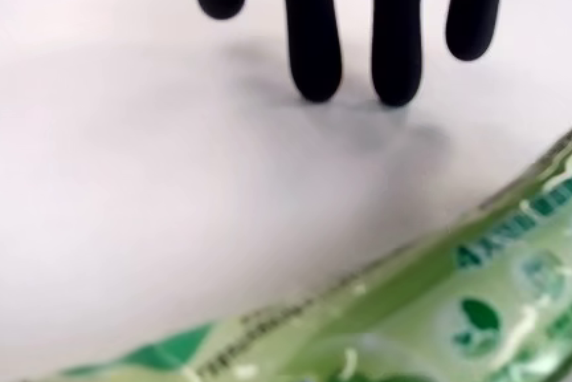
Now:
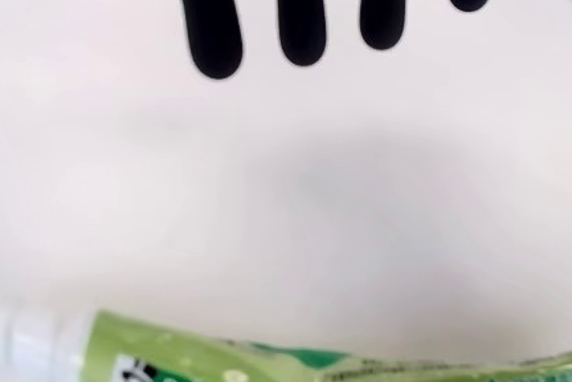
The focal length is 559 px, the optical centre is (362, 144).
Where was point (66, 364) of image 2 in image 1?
out of view
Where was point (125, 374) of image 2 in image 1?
out of view
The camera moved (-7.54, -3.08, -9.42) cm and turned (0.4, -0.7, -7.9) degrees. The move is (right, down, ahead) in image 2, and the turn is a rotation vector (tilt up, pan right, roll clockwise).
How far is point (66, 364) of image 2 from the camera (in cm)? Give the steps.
Match in image 1: out of view, so can't triangulate
Depth ≈ 9.0 cm
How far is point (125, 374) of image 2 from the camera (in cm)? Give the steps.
Match in image 1: out of view, so can't triangulate
Depth ≈ 9.1 cm
